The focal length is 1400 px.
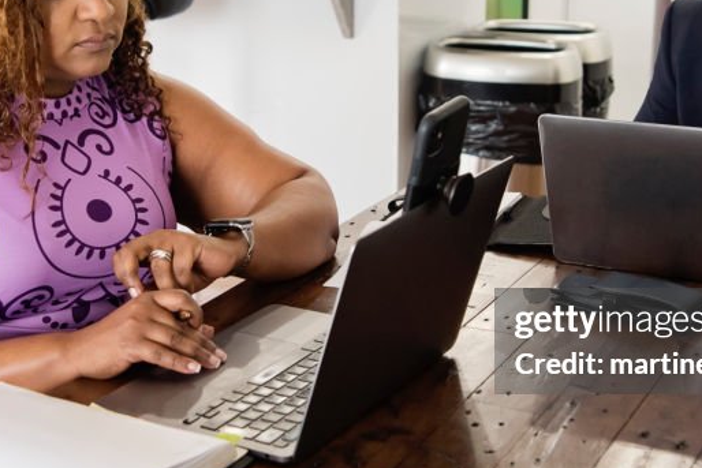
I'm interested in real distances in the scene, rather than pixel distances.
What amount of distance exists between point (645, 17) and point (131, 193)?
3.55m

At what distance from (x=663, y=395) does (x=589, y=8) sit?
3818 millimetres

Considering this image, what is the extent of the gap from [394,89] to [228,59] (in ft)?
1.58

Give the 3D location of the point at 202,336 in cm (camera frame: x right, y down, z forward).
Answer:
(-15, 11, 147)

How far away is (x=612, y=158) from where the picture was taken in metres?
1.59

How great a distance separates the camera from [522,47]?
3.50m

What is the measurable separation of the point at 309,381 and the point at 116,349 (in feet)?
0.64

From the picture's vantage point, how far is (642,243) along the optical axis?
5.45ft

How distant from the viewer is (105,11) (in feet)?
5.32

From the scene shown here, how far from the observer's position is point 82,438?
1.17 m

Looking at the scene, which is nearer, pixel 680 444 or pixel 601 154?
pixel 680 444

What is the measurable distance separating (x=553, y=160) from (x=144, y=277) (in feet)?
1.67

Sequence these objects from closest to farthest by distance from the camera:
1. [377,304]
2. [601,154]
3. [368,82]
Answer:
[377,304]
[601,154]
[368,82]

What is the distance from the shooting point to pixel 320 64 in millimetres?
3585

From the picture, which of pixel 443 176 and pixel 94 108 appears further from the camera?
pixel 94 108

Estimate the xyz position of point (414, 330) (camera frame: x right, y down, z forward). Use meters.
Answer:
(0.06, 0.09, 1.37)

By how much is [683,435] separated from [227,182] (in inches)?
32.3

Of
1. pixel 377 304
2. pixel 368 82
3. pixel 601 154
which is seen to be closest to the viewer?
pixel 377 304

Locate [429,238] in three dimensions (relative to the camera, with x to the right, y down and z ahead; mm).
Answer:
(73, 4, 1308)

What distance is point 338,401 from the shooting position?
50.0 inches

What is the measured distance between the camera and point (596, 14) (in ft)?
16.5

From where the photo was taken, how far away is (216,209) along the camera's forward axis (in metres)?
1.94

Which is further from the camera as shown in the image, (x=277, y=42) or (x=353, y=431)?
(x=277, y=42)
